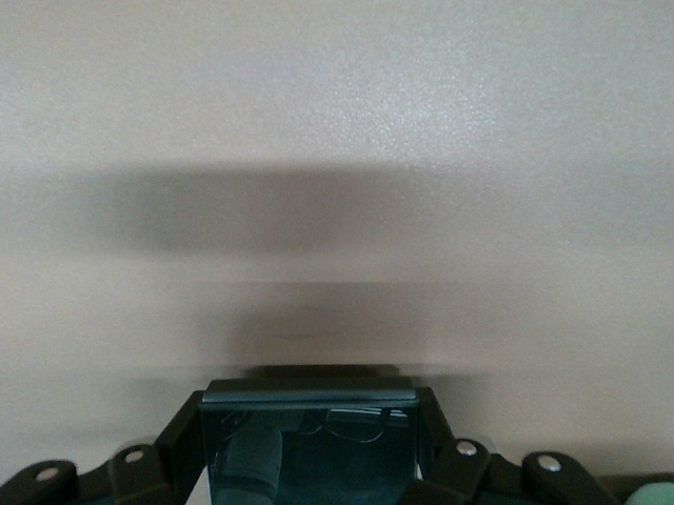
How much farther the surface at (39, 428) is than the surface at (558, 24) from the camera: 4 centimeters.
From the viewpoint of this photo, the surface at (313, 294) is 15 centimeters away.
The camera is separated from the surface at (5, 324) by 15 centimeters.
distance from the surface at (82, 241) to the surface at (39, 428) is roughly 8 centimeters
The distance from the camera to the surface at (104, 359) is 15 centimeters.
